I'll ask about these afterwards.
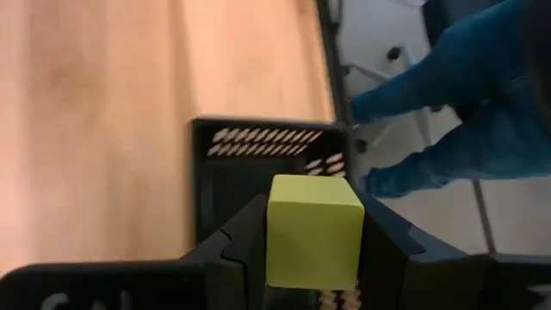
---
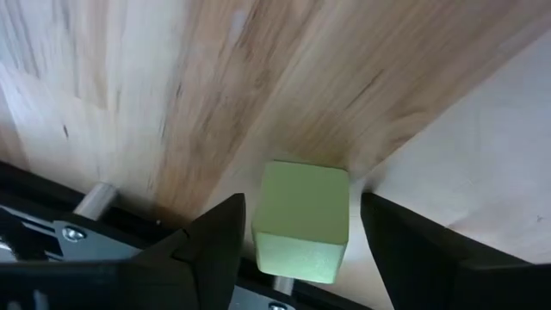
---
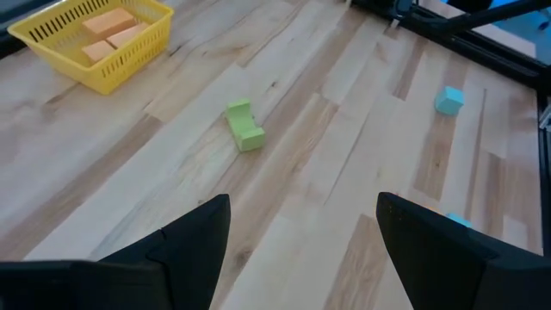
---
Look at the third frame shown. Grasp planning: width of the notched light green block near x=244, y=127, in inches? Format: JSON {"estimate_in": 1.3}
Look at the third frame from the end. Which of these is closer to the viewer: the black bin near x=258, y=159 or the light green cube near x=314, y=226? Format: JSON {"estimate": "light green cube"}
